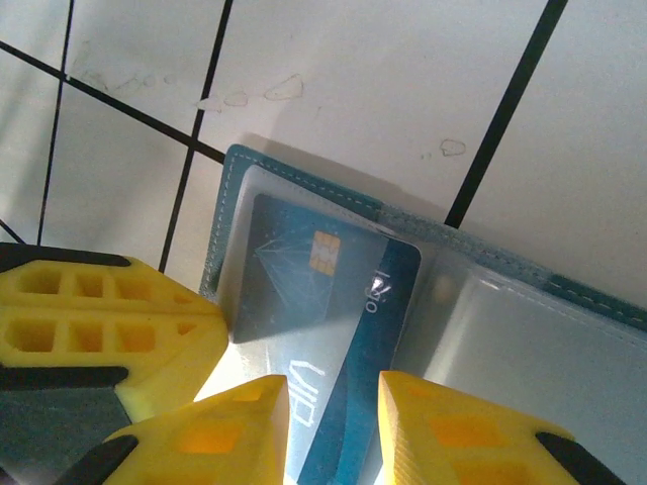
the point at (349, 451) camera distance: 113 mm
the point at (474, 383) → the point at (113, 114) length: 176 mm
farther from lens, the point at (474, 383) or the point at (113, 114): the point at (113, 114)
the point at (419, 330) range from camera: 101 mm
camera depth of the point at (568, 184): 89 mm
